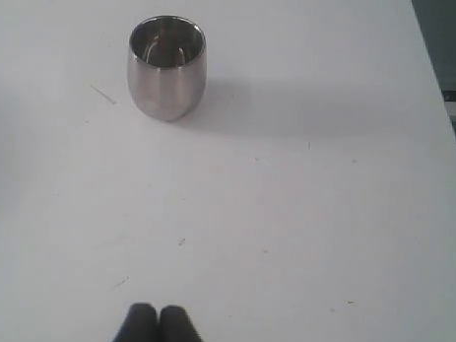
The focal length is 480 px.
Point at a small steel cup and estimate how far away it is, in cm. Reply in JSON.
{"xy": [166, 44], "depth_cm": 45.4}
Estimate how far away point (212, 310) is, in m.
0.379
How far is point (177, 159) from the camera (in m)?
0.453
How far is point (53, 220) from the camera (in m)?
0.422
